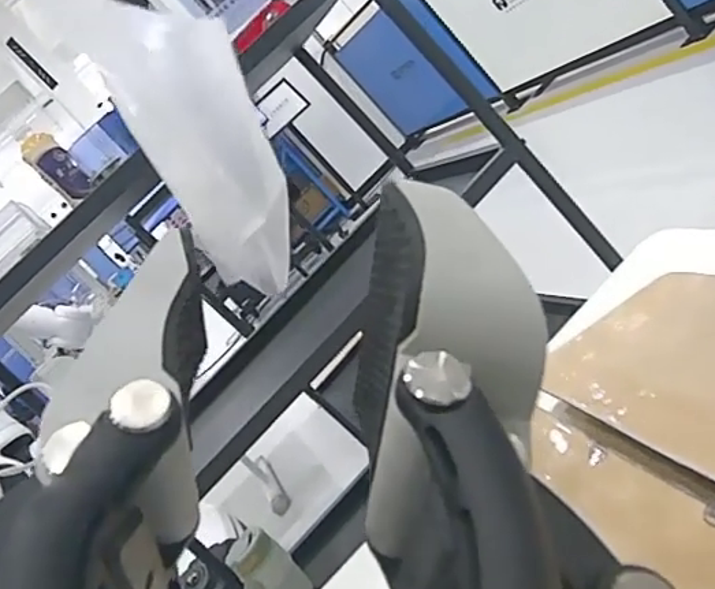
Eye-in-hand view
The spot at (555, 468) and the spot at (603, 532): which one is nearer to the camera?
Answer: The spot at (603, 532)
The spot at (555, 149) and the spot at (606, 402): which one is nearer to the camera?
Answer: The spot at (606, 402)
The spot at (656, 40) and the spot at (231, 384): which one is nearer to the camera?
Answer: The spot at (231, 384)
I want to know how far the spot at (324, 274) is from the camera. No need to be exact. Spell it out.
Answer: One thousand one hundred eighteen millimetres
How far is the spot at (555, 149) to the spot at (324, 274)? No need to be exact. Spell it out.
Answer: One thousand nine hundred twenty-one millimetres
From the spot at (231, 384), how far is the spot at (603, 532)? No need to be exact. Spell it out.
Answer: Seven hundred sixty-four millimetres
